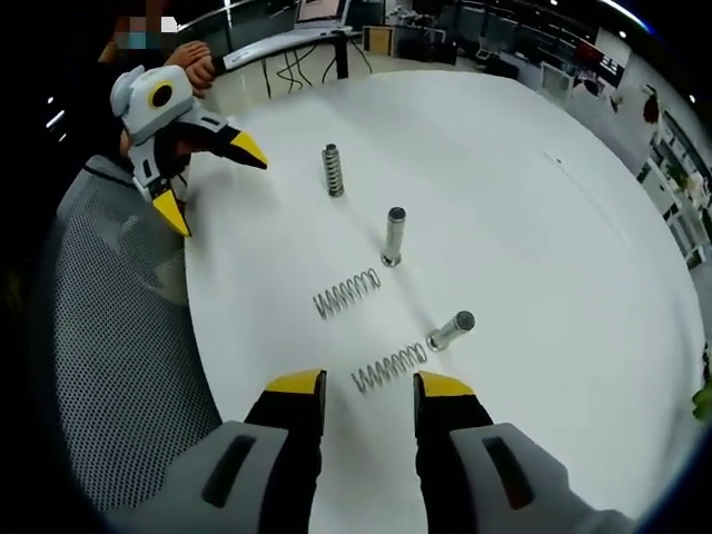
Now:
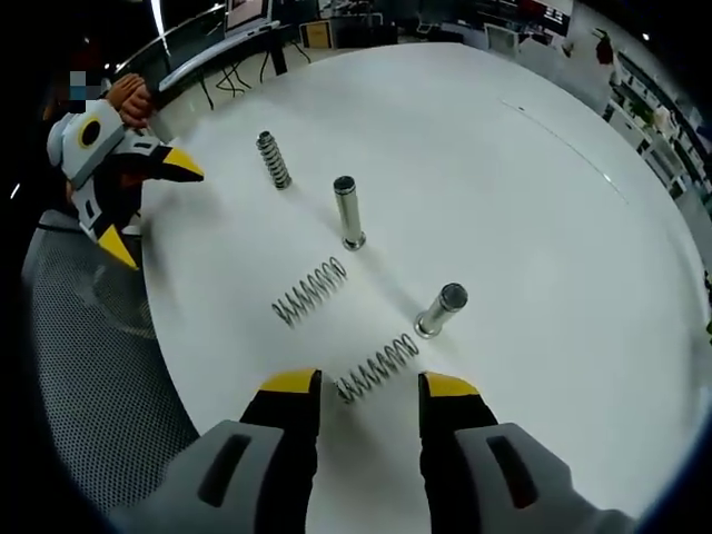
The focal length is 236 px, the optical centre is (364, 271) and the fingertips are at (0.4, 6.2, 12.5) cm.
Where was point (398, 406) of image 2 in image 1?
[399, 404]
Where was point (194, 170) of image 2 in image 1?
[259, 158]
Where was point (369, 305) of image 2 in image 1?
[394, 314]
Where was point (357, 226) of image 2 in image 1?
[397, 247]
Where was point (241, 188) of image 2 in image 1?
[296, 186]
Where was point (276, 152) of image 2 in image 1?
[337, 165]
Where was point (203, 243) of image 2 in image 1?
[251, 226]
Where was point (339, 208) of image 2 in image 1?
[388, 233]
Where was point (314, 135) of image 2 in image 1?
[369, 151]
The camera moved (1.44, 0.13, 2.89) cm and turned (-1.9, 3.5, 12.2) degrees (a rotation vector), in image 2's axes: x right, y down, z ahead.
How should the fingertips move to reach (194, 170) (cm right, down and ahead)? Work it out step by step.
Same point in image 1: (259, 158)
Lens distortion: too large to triangulate
Estimated depth ≈ 15.2 cm
Right of the camera ≈ -14.9 cm
Down from the camera ≈ -8.8 cm
Offset = (right, down, depth) - fingertips = (-14.9, -8.8, 15.2) - (0.4, 6.2, 12.5) = (-15.3, -15.0, 2.7) cm
Between the fingers? no
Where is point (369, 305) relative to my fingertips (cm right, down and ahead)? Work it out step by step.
Same point in image 1: (394, 314)
Lens distortion: small
Without the rotation = (394, 314) rotated by (1.9, -3.5, -12.2) degrees = (387, 300)
Disparity in x = 387 - 369 = 18 px
Pixels from centre = 387 - 364 = 23 px
Depth = (focal length · move right - pixels from centre · move ahead) / disparity = (236 · 1.44 - 23 · 2.89) / 18 = (339.84 - 66.47) / 18 = 273.37 / 18 = 15.2 cm
Right of the camera = (x - centre x) · depth / focal length = (369 - 364) · 15.2 / 236 = 0.3 cm
Down from the camera = (y - centre y) · depth / focal length = (305 - 271) · 15.2 / 236 = 2.2 cm
Offset = (right, down, depth) - fingertips = (0.3, 2.2, 15.2) - (0.4, 6.2, 12.5) = (-0.1, -4.0, 2.7) cm
Between the fingers? no
